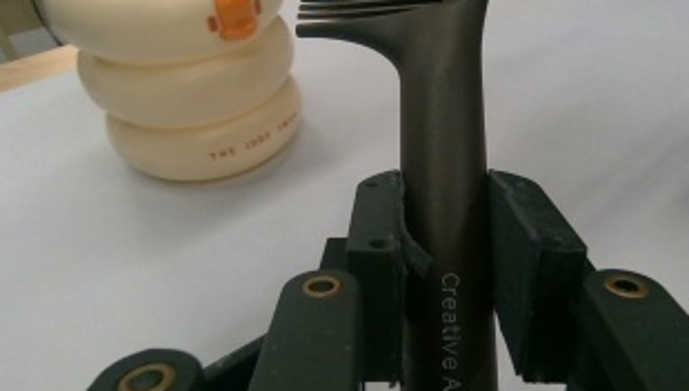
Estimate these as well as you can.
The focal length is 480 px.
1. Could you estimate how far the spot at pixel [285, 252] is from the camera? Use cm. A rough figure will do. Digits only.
22
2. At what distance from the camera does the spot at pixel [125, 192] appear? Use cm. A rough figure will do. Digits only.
26
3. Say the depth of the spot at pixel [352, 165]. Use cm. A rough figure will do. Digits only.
26
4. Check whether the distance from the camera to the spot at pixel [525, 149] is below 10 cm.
no
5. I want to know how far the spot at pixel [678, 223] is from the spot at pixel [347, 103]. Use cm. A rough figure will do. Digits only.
19
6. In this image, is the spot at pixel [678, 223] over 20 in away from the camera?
no
